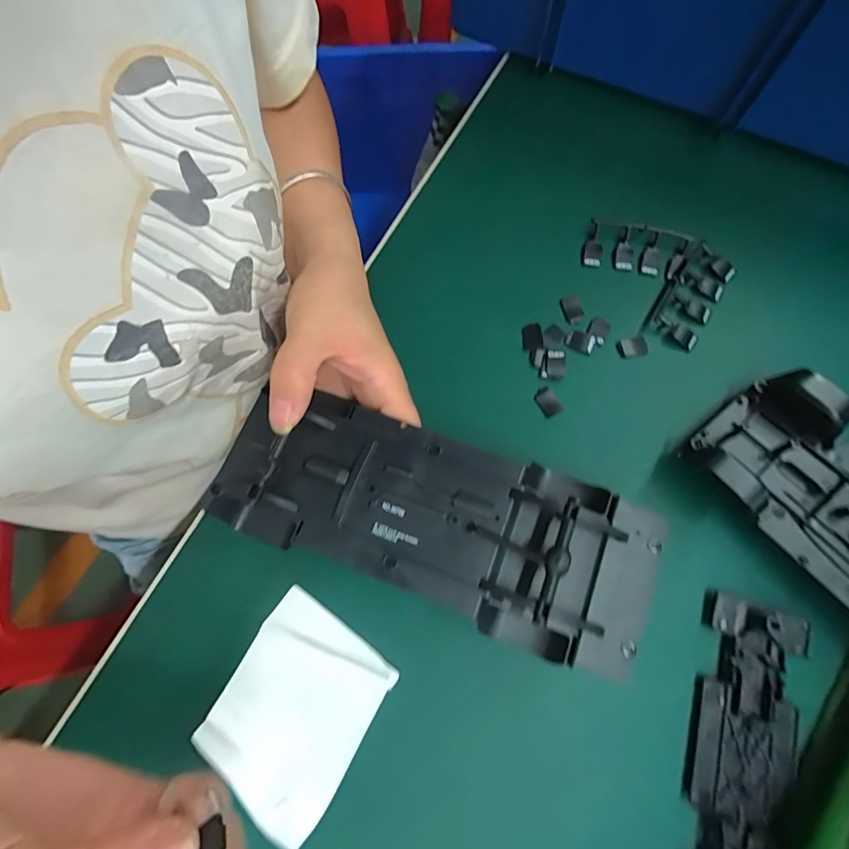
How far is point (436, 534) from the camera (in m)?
0.179
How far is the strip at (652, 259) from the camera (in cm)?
26.8
